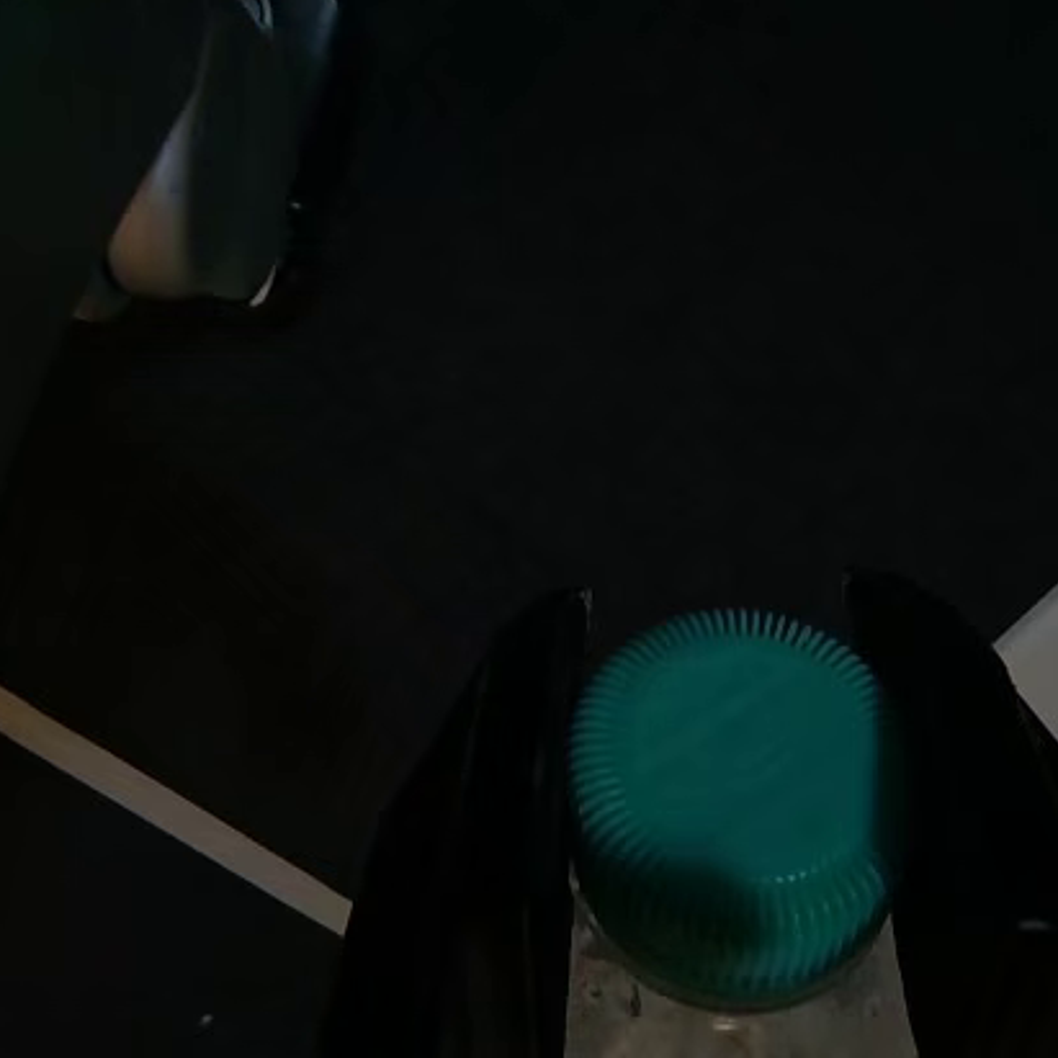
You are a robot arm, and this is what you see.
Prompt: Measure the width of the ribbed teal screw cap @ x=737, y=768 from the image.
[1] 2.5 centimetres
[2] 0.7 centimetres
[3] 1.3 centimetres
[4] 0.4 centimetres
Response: 1

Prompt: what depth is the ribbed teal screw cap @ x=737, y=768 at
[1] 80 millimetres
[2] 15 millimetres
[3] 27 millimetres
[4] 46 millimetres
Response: 1

